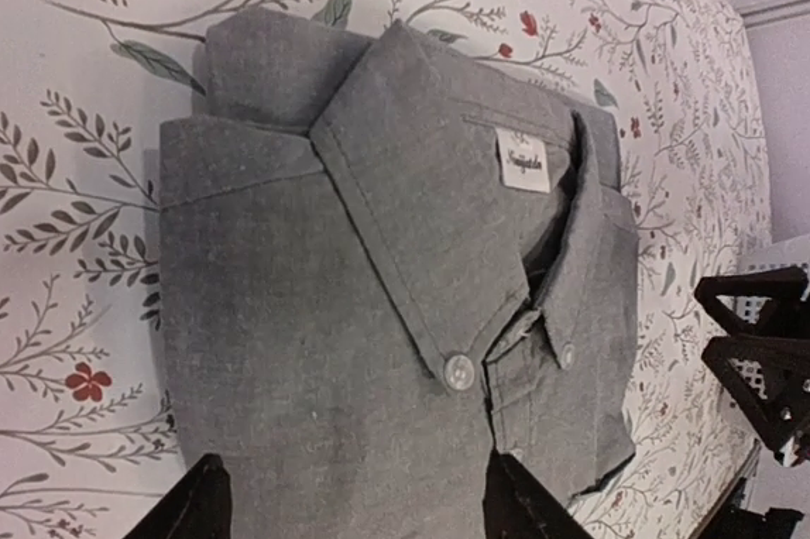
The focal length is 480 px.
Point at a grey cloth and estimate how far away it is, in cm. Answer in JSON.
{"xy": [350, 247], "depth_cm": 13.9}
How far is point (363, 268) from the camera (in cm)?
14.1
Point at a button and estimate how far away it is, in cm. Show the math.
Position in the image: (460, 368)
Edge pixels: (460, 354), (460, 390)
Size in the image = 390 - 354 = 36 px
Real size: about 1.2 cm
Depth = focal length * real size / size in the image = 480 * 1.2 / 36 = 16.0 cm
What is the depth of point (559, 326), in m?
0.19
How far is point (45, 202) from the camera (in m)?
0.13
